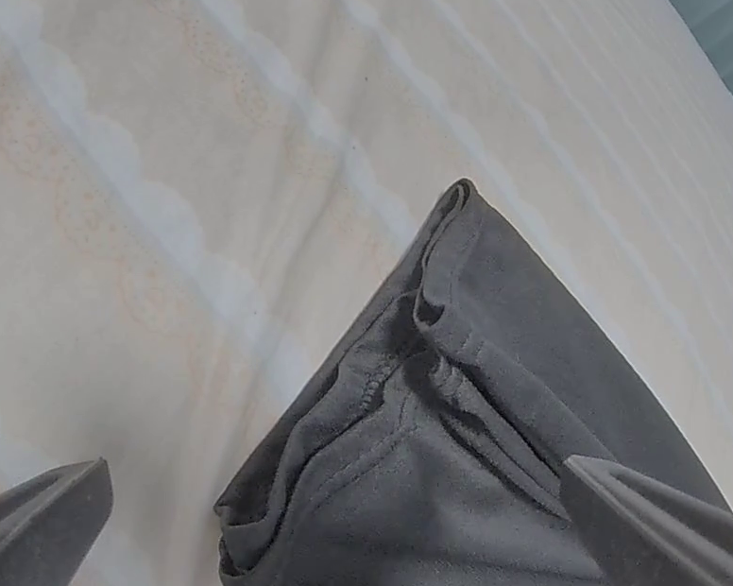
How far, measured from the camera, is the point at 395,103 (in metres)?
0.213

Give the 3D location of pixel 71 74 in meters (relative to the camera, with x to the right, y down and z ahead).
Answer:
(-0.093, -0.067, 0.128)

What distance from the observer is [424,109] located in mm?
224

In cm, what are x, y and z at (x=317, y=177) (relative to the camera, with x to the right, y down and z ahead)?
(-1.8, -4.2, 17.5)

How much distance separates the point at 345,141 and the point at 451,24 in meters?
0.141

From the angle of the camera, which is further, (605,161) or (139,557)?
(605,161)

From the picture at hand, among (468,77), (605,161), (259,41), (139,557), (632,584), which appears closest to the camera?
(632,584)

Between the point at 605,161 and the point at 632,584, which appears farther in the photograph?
the point at 605,161

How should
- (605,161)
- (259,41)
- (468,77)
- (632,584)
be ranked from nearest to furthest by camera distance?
(632,584) < (259,41) < (468,77) < (605,161)

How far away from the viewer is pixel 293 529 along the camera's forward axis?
116mm

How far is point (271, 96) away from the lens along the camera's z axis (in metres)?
0.173

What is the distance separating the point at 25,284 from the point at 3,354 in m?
0.019

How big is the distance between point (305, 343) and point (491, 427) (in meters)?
0.067

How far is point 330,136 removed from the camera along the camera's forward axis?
0.184 meters

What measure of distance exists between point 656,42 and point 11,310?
826 mm

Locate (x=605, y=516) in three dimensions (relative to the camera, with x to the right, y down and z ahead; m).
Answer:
(0.044, 0.041, 0.082)

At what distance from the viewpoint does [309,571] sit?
12.1 centimetres

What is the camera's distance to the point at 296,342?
0.499 ft

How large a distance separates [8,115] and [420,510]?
16.8cm

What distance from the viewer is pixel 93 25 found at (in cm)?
13.6

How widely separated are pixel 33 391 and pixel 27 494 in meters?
0.042

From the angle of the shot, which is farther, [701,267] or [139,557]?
[701,267]

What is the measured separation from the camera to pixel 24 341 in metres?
0.108
